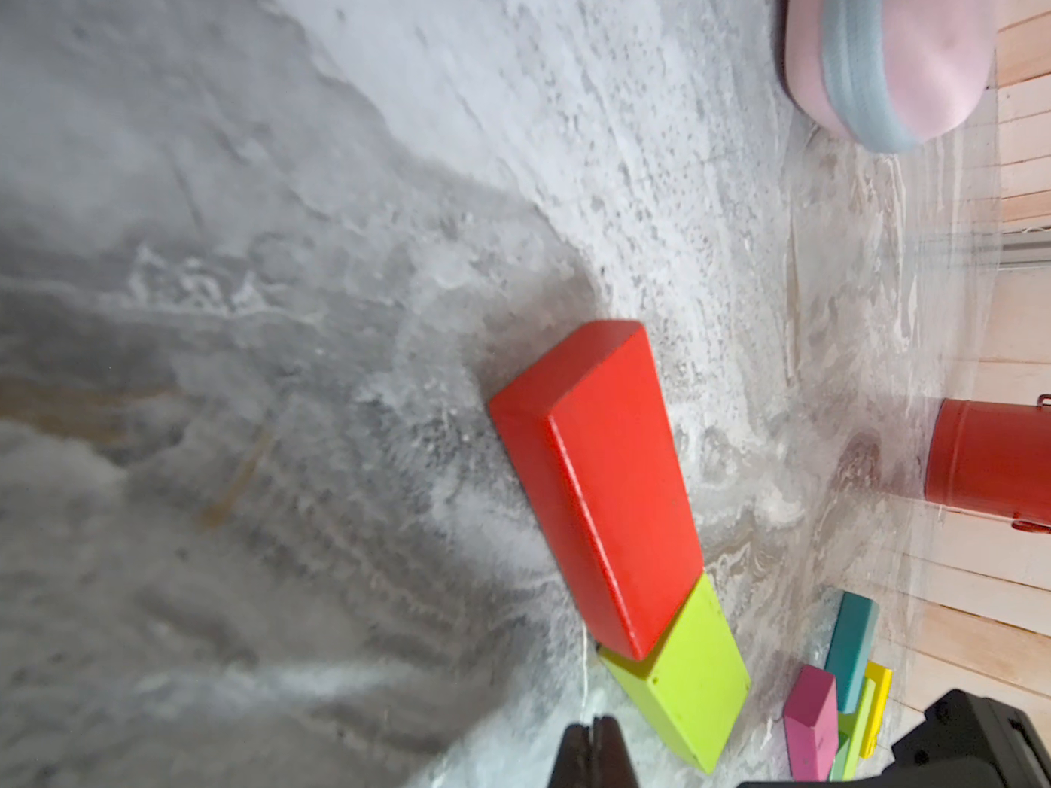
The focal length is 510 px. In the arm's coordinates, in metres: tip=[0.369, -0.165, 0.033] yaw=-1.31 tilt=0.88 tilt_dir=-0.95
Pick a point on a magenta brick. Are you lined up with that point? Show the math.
Magenta brick: at (812, 723)
Spot straight below the gripper: (533, 701)
Error right in the image ≈ 0.154 m
Error up in the image ≈ -0.088 m
Image right, in the arm's axes = (cos(yaw), sin(yaw)) = (cos(-1.31), sin(-1.31)) = (0.258, -0.966)
Image up, in the arm's axes = (-sin(yaw), cos(yaw)) = (0.966, 0.258)
Move = error right × image right + error up × image up = 0.154 × (0.258, -0.966) + (-0.088) × (0.966, 0.258) = (-0.045, -0.171) m
Goal = tip + move = (0.369, -0.165) + (-0.045, -0.171) = (0.324, -0.336) m
Distance to move = √((-0.045)² + (-0.171)²) = 0.177 m
Lined up (within 0.02 m)? 0.177 ≥ 0.02, so no
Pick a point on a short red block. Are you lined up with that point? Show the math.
Short red block: at (582, 419)
Spot straight below the gripper: (533, 701)
Error right in the image ≈ -0.003 m
Error up in the image ≈ 0.057 m
Image right, in the arm's axes = (cos(yaw), sin(yaw)) = (cos(-1.31), sin(-1.31)) = (0.258, -0.966)
Image up, in the arm's axes = (-sin(yaw), cos(yaw)) = (0.966, 0.258)
Move = error right × image right + error up × image up = -0.003 × (0.258, -0.966) + 0.057 × (0.966, 0.258) = (0.054, 0.018) m
Goal = tip + move = (0.369, -0.165) + (0.054, 0.018) = (0.423, -0.147) m
Distance to move = √(0.054² + 0.018²) = 0.057 m
Lined up (within 0.02 m)? 0.057 ≥ 0.02, so no
